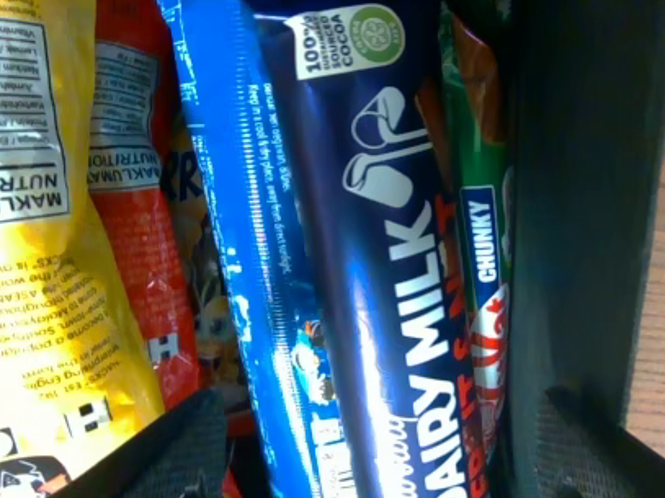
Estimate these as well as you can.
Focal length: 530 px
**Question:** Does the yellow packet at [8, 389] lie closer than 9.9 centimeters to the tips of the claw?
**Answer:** yep

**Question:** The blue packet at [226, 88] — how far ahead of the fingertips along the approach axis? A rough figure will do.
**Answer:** 2 centimeters

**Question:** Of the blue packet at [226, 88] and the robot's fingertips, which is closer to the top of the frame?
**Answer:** the blue packet at [226, 88]

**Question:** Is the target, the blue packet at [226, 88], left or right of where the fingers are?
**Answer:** left

